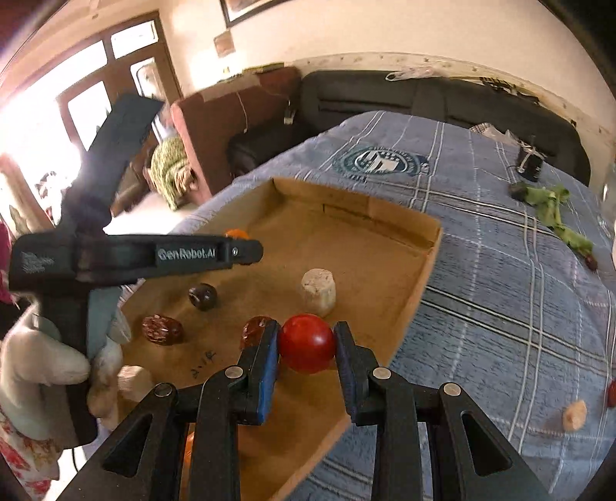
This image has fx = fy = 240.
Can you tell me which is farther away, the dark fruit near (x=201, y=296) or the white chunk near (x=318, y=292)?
the dark fruit
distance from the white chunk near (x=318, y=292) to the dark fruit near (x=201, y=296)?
around 10.3 centimetres
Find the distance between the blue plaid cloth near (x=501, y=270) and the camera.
around 17.2 centimetres
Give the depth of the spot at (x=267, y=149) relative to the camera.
around 124.4 centimetres
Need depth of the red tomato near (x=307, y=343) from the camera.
around 10.2 centimetres
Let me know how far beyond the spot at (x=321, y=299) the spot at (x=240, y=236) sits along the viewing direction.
around 6.2 centimetres
